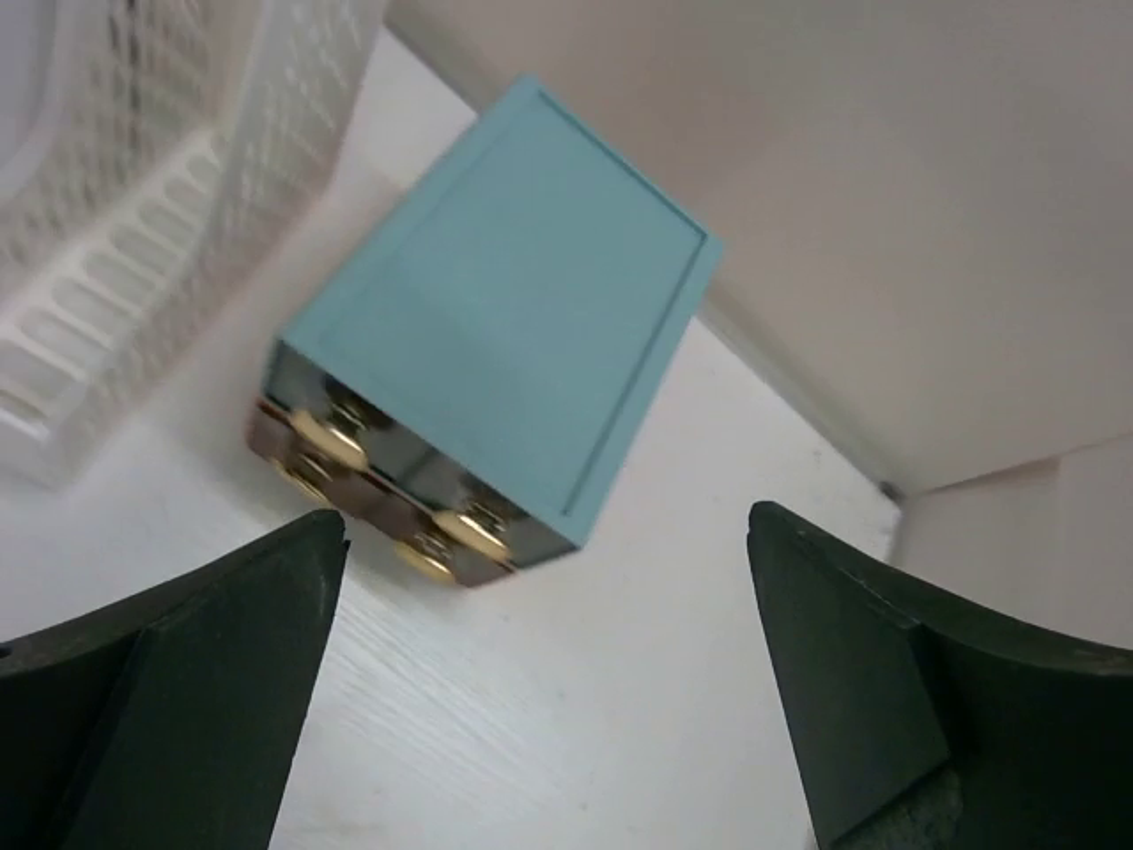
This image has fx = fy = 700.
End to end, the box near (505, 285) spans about 26.3 centimetres.
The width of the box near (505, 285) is 16.0 centimetres.
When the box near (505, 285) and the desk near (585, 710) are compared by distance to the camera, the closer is the box.
